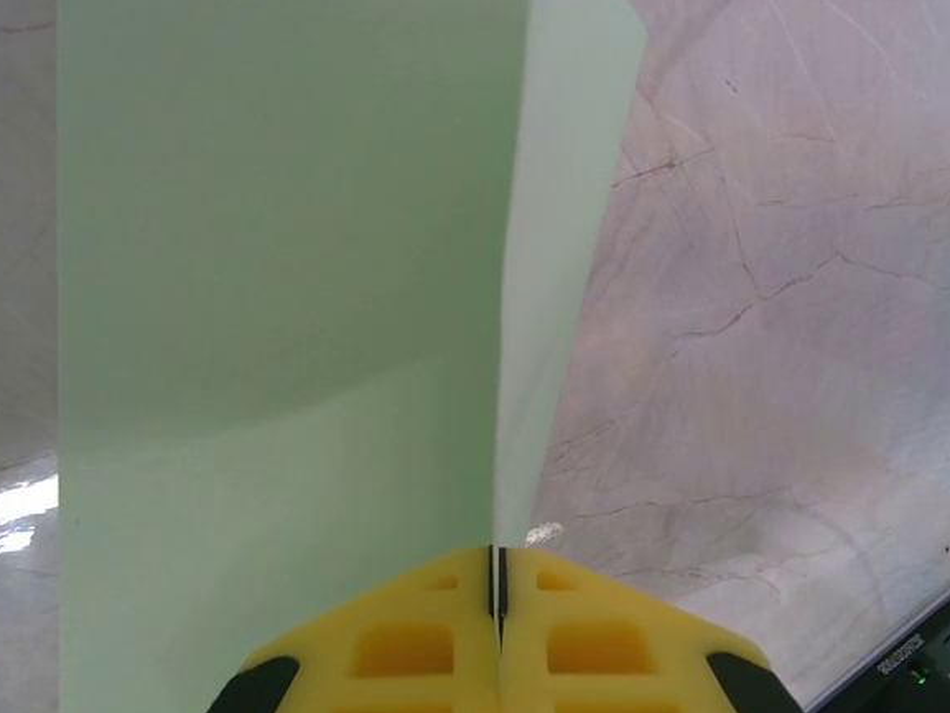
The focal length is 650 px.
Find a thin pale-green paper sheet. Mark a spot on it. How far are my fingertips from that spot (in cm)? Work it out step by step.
Where the fingertips would meet: pixel (500, 584), depth: about 9.3 cm
Thin pale-green paper sheet: pixel (290, 132), depth: about 9.6 cm
Ahead = object depth - fingertip depth = 9.6 - 9.3 = 0.3 cm
Right of the fingertips: about -3.1 cm
Down from the fingertips: about -6.6 cm
Distance = sqrt(ahead^2 + right^2 + down^2) = sqrt(0.3^2 + (-3.1)^2 + (-6.6)^2) = 7.3 cm
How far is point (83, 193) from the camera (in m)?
0.085
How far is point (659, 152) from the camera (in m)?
0.139
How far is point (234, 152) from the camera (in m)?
0.093
